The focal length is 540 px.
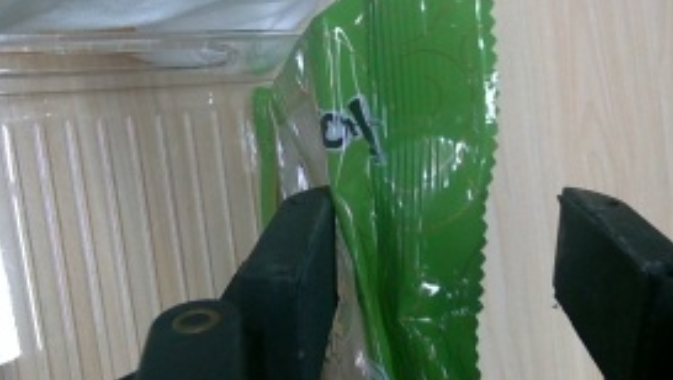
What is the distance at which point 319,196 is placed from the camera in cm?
9.0

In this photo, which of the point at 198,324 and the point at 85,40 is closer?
the point at 198,324

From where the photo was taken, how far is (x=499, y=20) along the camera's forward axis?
0.25 metres

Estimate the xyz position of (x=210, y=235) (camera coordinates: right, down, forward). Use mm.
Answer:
(-50, 19, 224)

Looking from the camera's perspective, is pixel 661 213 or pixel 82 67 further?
pixel 661 213

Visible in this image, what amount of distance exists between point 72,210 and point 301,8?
11.4cm

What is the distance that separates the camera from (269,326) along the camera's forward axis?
7.2cm

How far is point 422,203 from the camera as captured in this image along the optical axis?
0.251 feet

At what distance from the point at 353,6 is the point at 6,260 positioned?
187 mm

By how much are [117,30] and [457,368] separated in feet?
0.40

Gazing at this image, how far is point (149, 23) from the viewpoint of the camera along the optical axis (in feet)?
0.48

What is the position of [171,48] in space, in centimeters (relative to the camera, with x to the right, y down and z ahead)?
(-6.1, -5.3, 20.9)

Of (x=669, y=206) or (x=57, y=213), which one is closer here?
(x=57, y=213)

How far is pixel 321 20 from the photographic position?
78 millimetres

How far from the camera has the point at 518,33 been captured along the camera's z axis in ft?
0.83

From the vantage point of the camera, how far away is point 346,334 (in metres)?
0.09

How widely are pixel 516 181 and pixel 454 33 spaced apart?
0.20m
